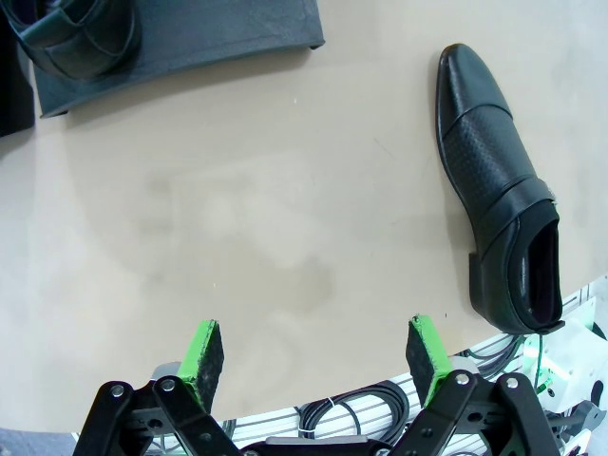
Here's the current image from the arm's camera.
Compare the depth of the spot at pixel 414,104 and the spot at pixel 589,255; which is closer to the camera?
The spot at pixel 414,104.

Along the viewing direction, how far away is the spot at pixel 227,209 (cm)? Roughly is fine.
28 centimeters.

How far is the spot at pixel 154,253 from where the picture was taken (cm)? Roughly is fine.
27 centimeters.

